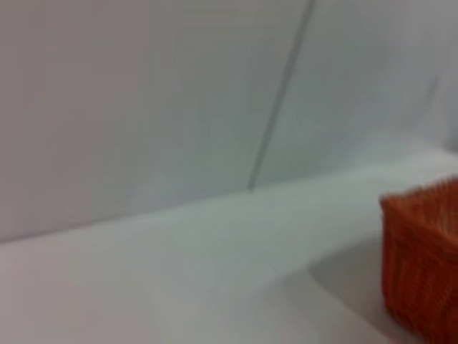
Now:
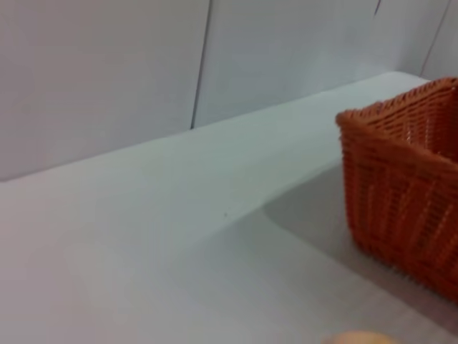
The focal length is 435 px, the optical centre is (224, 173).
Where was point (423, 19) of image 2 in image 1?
out of view
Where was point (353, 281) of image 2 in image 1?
[381, 342]
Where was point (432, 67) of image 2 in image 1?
out of view
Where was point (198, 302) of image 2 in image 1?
out of view
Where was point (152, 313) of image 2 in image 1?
out of view
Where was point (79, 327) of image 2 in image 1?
out of view
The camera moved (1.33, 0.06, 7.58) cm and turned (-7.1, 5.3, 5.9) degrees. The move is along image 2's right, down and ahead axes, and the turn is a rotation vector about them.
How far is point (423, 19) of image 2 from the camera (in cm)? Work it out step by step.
Same point in image 1: out of view, so can't triangulate
Depth by eye ≈ 93.5 cm
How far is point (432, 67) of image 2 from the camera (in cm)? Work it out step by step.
Same point in image 1: out of view, so can't triangulate
Depth by eye ≈ 106.2 cm
